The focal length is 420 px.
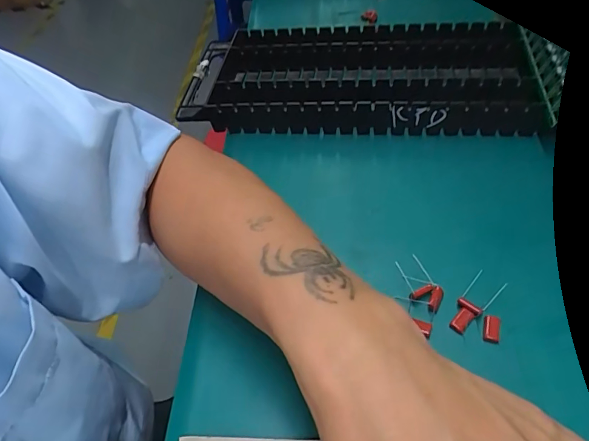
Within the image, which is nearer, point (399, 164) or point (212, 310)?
point (212, 310)

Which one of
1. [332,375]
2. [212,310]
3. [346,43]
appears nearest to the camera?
[332,375]

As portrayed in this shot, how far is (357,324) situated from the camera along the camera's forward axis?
0.17 meters

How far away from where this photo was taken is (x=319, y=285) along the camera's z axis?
0.593ft

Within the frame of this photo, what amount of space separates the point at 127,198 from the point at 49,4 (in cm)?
229.5

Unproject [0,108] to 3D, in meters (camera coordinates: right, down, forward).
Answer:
(-0.141, -0.054, 0.201)

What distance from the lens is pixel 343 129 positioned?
393 mm

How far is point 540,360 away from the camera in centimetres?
37.9

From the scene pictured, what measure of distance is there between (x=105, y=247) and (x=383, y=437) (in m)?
0.18

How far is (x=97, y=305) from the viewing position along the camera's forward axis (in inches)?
10.45

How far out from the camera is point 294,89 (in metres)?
0.40

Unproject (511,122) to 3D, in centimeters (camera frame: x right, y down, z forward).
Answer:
(18.8, -8.5, 36.3)

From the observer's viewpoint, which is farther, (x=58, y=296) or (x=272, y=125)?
(x=272, y=125)

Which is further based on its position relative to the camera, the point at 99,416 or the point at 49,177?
the point at 99,416

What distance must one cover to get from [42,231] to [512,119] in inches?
14.27

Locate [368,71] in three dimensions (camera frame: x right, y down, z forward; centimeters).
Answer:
(8.0, -16.0, 45.1)

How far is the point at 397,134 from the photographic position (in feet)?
1.28

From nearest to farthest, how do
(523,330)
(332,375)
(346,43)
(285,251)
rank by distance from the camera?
(332,375) < (285,251) < (523,330) < (346,43)

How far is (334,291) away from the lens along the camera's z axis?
0.18 meters

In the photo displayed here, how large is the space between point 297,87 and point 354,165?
0.10 m

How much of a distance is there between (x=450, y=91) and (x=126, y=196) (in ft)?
0.97

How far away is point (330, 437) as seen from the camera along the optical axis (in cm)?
15.2

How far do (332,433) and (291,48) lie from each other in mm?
384
